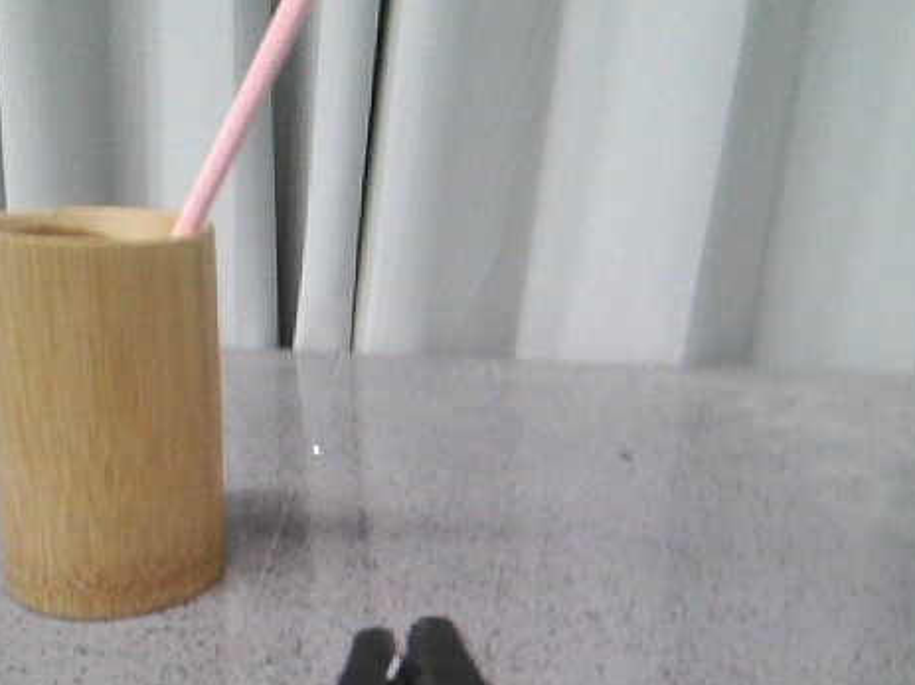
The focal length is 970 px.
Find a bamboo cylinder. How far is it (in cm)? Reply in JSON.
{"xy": [103, 407], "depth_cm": 31.0}
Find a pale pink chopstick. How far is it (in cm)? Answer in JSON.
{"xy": [244, 109], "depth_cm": 30.6}
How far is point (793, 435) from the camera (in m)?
0.550
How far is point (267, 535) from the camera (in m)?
0.402
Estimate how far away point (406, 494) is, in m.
0.448
